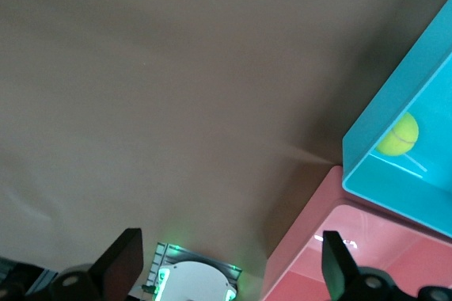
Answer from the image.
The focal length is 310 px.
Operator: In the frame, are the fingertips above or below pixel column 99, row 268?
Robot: Above.
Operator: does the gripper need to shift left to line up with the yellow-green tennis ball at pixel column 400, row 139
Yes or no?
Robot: No.
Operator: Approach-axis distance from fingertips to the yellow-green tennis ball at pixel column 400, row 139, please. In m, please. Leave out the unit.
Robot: 0.238
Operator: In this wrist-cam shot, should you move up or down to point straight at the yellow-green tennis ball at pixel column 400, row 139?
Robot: up
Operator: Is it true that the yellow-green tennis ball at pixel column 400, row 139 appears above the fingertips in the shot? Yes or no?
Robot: Yes.
